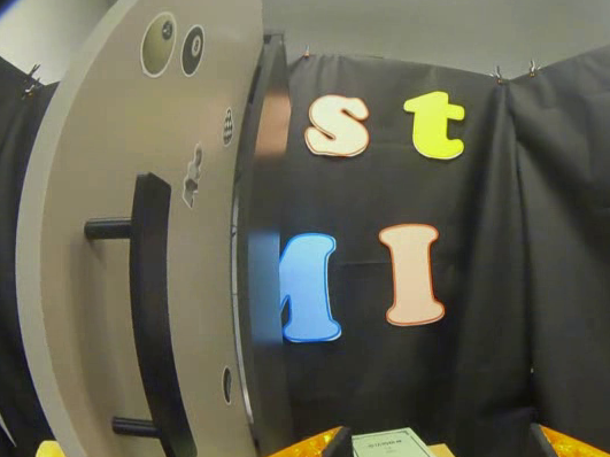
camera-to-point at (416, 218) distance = 91.7 cm.
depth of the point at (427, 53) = 107.8 cm.
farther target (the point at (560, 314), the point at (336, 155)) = The point at (336, 155).
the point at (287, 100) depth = 66.5 cm.
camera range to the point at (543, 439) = 9.1 cm.
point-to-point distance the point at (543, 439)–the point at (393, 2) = 149.7 cm.
